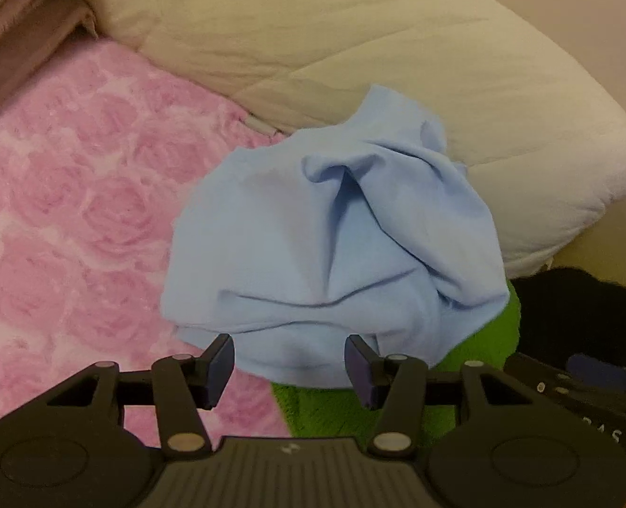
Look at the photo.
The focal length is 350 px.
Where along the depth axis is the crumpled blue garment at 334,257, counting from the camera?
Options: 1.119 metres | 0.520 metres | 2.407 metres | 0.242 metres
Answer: 0.242 metres
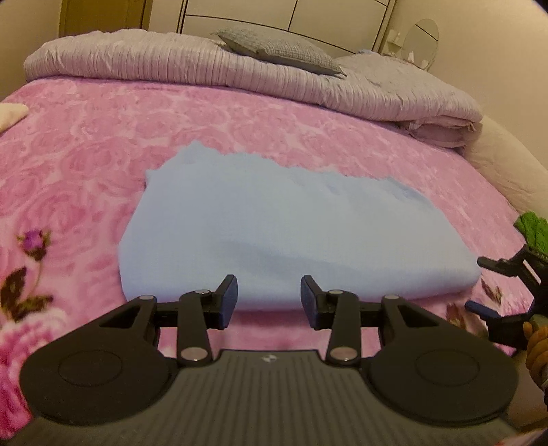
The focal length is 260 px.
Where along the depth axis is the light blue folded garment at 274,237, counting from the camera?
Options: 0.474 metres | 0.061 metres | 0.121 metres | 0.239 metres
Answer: 0.239 metres
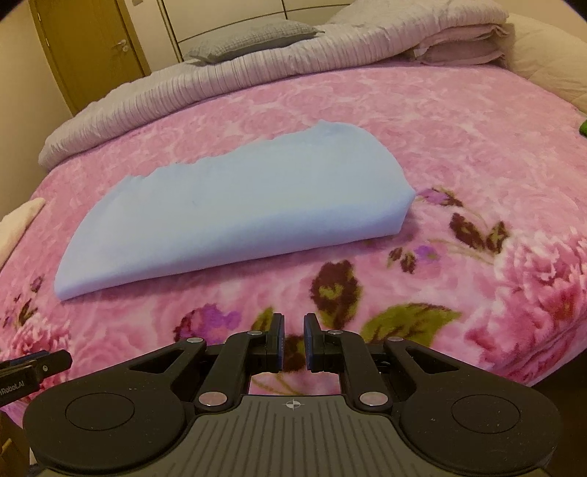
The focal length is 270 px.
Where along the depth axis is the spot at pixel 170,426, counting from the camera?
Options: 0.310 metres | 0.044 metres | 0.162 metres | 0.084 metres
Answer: 0.044 metres
